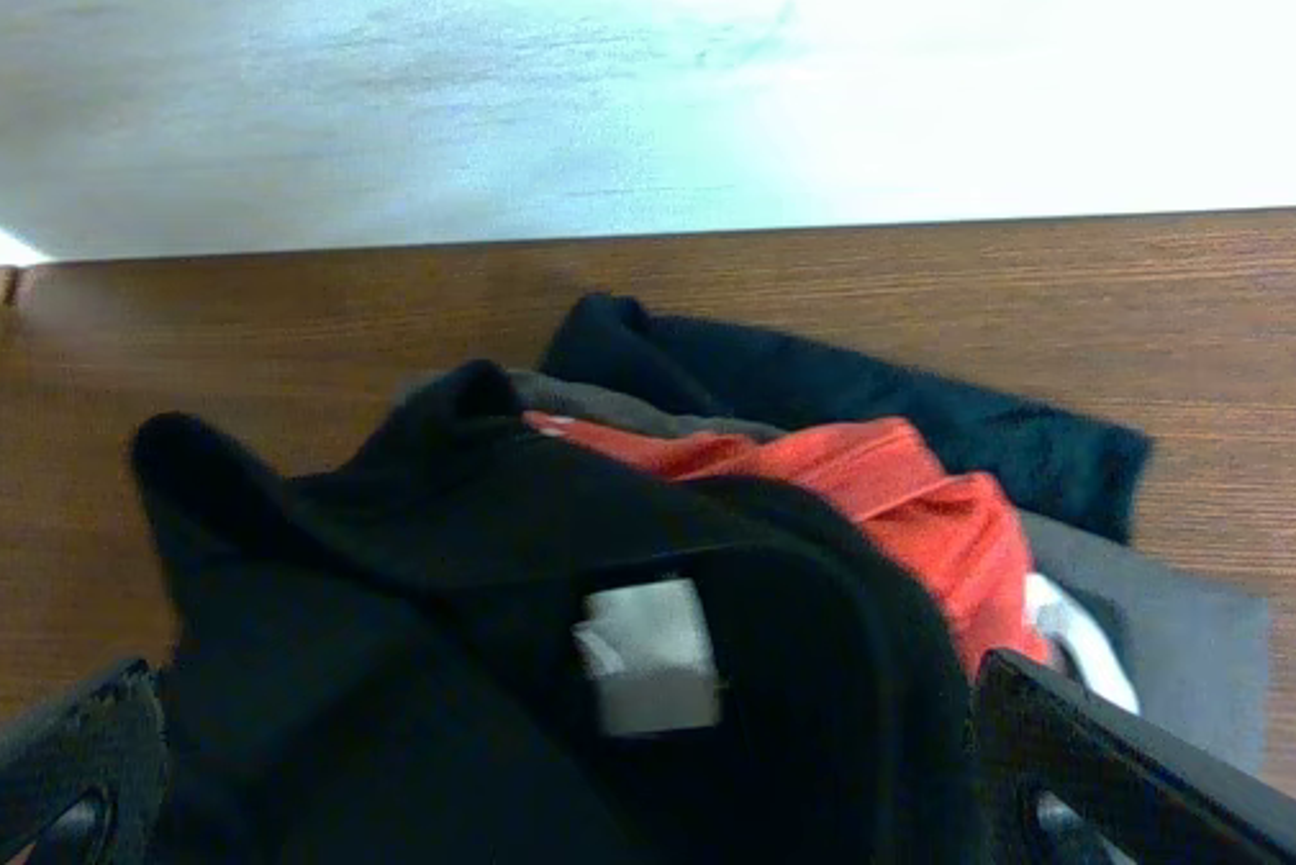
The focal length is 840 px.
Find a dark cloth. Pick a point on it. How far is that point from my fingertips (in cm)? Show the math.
Where the fingertips would meet: pixel (564, 699), depth ≈ 9.5 cm
Dark cloth: pixel (709, 368), depth ≈ 35.2 cm
Ahead = object depth − fingertip depth = 35.2 − 9.5 = 25.7 cm
Right of the fingertips ≈ 5.9 cm
Down from the fingertips ≈ -4.9 cm
Distance = √(ahead² + right² + down²) = √(25.7² + 5.9² + (-4.9)²) = 26.8 cm
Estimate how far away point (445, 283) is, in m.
0.410
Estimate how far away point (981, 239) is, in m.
0.360
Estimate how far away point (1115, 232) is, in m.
0.349
